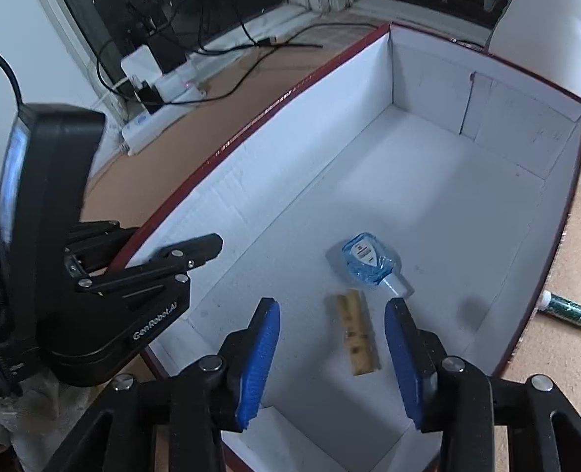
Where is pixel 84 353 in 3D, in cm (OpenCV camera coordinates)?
(-8.2, 4.6, 9.3)

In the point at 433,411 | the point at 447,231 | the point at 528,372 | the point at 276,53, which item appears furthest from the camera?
the point at 276,53

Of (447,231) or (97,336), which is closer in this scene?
(97,336)

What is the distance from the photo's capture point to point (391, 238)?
0.236 metres

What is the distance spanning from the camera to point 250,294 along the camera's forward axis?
24.4 centimetres

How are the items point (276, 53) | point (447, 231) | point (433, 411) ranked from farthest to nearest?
point (276, 53), point (447, 231), point (433, 411)

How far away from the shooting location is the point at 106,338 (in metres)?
0.104

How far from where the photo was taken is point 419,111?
28.3 centimetres

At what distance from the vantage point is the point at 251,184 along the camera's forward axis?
22.2 cm

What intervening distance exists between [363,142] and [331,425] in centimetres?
25.4

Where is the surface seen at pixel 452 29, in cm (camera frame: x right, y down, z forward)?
(24.8, -33.4, 35.4)

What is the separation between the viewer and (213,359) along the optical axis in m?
0.083

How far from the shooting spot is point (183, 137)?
1.218 ft

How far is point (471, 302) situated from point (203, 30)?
55.5cm

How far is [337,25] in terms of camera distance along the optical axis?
1.437ft

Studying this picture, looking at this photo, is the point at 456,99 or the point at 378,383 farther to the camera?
the point at 456,99

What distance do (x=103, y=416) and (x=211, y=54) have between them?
0.513m

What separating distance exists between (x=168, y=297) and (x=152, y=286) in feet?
0.039

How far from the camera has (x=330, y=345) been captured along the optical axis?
21.0 centimetres

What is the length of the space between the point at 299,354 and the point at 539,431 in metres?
0.183

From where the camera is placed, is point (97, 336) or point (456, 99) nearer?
point (97, 336)

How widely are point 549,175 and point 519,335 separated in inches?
8.47

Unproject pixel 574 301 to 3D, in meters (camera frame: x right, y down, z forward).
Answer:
(0.229, 0.057, 0.164)
